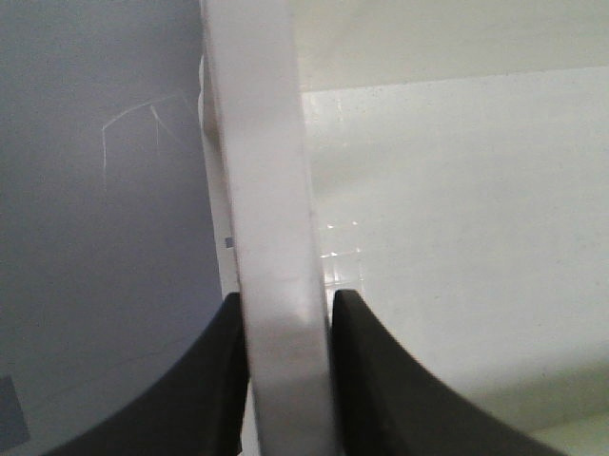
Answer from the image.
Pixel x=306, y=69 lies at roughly 10.0 inches from the camera.
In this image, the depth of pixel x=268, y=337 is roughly 3.5 inches.
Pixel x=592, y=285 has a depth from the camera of 13.2 inches.
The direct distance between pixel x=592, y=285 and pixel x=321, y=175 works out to 8.2 inches.
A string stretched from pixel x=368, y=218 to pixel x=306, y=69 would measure 4.3 inches.
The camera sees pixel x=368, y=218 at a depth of 12.3 inches.
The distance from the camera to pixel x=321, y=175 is 12.6 inches.
